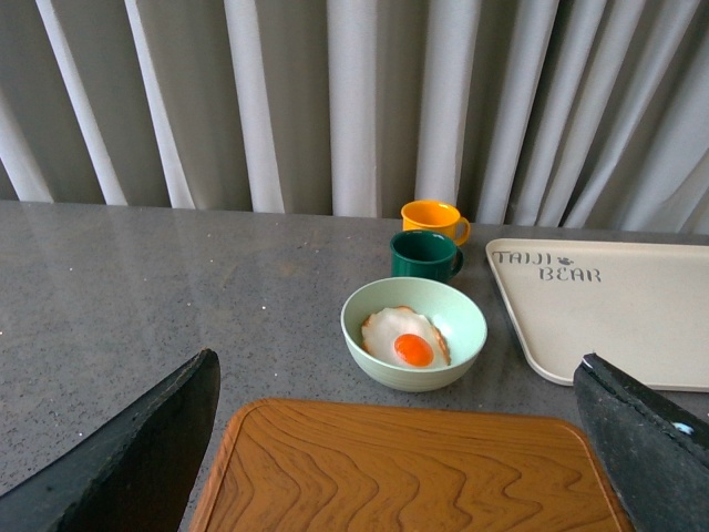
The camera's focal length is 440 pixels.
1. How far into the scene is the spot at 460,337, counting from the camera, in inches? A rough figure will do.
about 16 inches
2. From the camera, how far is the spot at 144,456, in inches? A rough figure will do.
about 3 inches
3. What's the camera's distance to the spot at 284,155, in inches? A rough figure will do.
about 26 inches
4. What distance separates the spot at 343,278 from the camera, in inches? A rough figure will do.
about 22 inches
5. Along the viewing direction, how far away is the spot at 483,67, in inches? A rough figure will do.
about 23 inches
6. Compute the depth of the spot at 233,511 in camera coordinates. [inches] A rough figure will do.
about 11 inches
